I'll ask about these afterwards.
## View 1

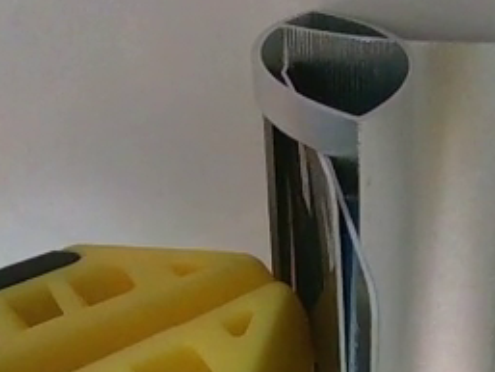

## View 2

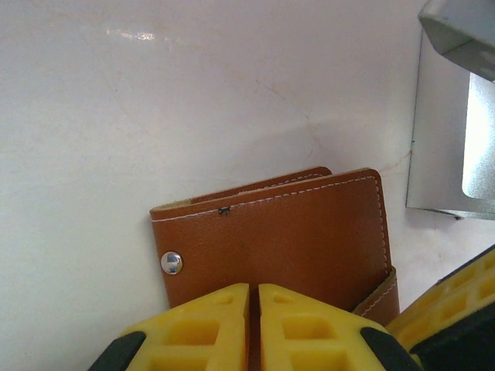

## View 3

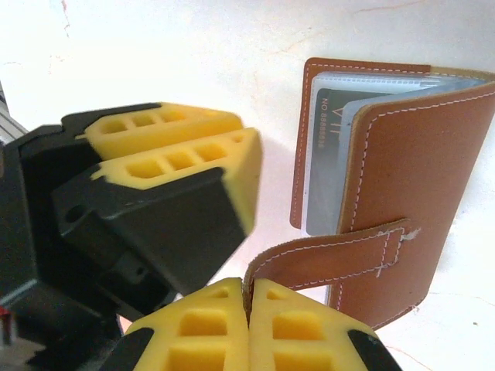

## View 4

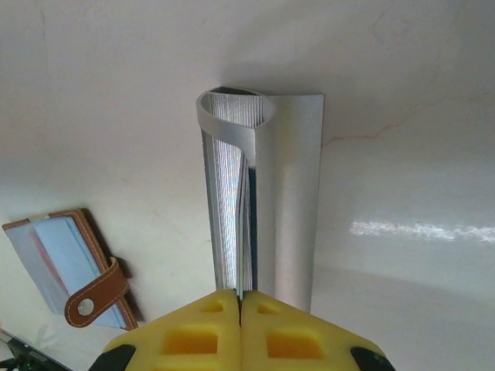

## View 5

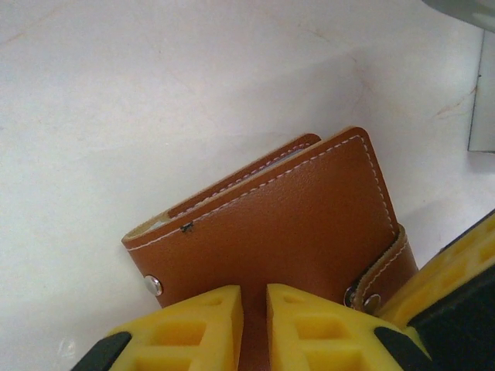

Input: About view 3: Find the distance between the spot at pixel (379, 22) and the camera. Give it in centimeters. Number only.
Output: 13.4
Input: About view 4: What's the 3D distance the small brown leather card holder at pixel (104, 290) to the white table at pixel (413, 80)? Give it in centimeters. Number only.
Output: 21.4
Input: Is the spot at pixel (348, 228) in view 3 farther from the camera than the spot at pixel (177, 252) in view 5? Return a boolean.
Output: True
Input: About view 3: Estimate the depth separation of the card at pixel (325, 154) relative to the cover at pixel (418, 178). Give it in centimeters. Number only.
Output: 5.0
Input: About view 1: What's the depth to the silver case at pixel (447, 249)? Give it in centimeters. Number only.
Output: 12.5
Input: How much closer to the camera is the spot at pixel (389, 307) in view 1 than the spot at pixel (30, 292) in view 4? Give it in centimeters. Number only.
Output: 26.7
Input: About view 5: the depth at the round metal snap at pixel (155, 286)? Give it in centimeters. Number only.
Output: 8.4
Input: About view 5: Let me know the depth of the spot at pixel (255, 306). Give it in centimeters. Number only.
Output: 9.3
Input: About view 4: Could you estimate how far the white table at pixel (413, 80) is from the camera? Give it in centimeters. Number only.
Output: 10.2
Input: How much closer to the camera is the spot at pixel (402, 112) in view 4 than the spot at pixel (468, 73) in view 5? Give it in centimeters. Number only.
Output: 2.4
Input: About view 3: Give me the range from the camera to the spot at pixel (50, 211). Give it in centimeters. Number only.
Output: 9.3
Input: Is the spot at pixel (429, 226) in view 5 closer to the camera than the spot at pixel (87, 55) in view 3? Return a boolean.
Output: True
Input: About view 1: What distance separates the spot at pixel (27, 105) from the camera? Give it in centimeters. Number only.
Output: 22.7
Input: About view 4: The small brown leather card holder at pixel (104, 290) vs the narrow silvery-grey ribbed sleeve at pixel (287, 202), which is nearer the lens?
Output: narrow silvery-grey ribbed sleeve
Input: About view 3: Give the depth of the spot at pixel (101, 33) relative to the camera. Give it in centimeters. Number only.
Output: 25.3
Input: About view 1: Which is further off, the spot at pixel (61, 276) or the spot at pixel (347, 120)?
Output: spot at pixel (61, 276)
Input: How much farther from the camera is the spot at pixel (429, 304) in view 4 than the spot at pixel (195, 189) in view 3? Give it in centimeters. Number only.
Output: 3.7
